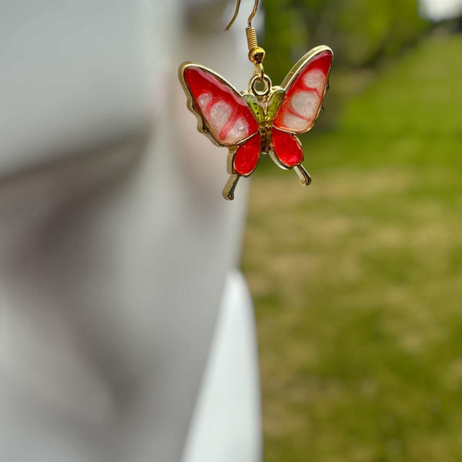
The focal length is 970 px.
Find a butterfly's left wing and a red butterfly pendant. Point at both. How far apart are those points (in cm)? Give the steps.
Butterfly's left wing: at (300, 104), depth ≈ 16.2 cm
Red butterfly pendant: at (259, 113), depth ≈ 16.1 cm
Difference across the image ≈ 0.7 cm
Depth difference = 16.2 - 16.1 = 0.1 cm
Straight-line distance = sqrt(difference across the image^2 + depth difference^2) = sqrt(0.7^2 + 0.1^2) = 0.7 cm
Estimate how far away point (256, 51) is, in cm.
16.3
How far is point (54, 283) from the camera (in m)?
0.151
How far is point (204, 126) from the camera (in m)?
0.151
